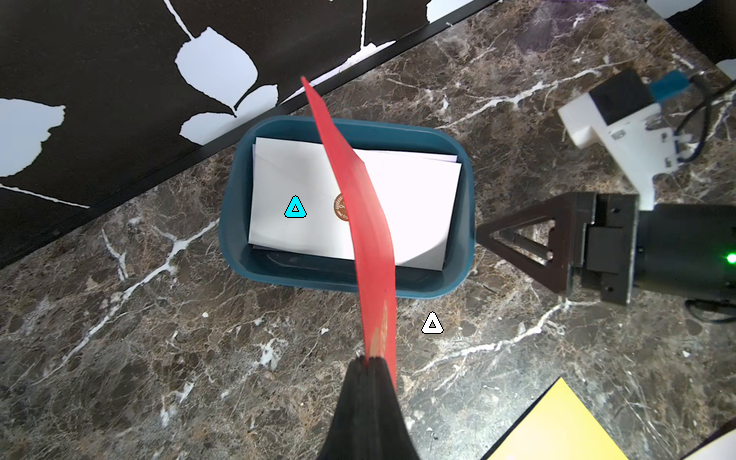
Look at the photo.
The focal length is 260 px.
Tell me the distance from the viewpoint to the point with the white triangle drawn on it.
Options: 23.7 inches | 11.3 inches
11.3 inches
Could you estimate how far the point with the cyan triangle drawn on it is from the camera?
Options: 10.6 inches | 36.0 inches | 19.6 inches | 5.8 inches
10.6 inches
